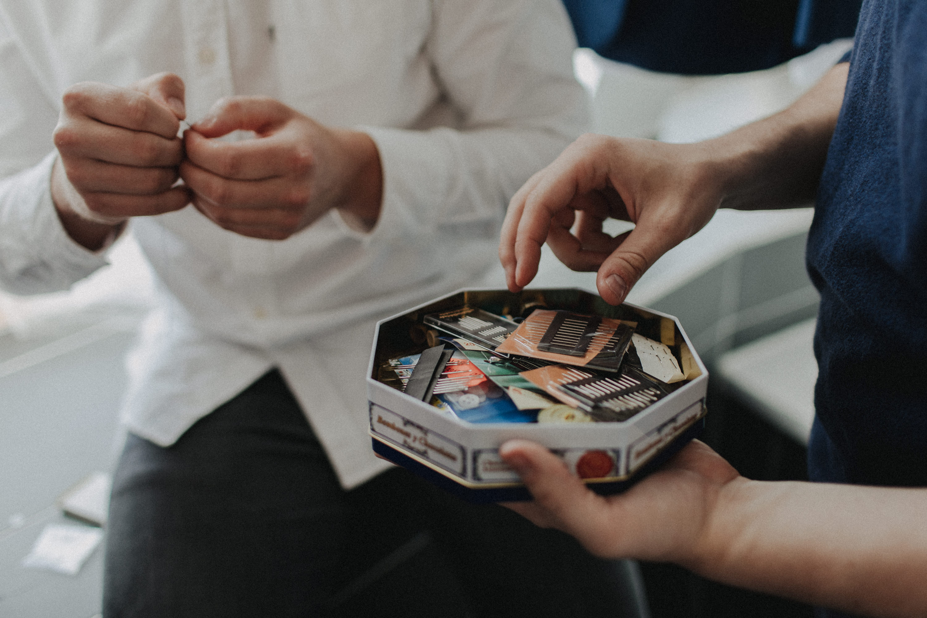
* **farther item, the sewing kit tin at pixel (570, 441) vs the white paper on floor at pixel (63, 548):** white paper on floor
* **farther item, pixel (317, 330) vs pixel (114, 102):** pixel (317, 330)
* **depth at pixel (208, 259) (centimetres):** 71.7
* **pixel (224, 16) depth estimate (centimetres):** 63.7
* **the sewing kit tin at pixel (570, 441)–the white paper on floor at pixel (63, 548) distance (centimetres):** 55.4
